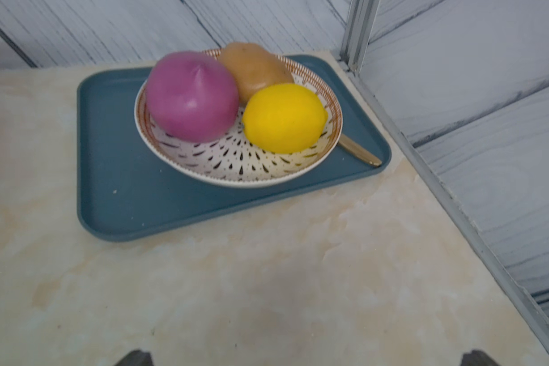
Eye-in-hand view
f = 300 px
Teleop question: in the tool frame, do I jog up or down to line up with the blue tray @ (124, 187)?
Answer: down
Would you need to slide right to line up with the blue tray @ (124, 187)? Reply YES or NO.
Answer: NO
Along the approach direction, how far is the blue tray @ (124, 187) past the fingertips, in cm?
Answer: ~16.8 cm
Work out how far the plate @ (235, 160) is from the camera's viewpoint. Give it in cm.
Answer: ~28.6 cm
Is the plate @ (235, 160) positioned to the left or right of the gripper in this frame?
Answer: left
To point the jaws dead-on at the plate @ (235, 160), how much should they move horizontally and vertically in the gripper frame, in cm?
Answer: left: 7.9 cm, down: 2.7 cm
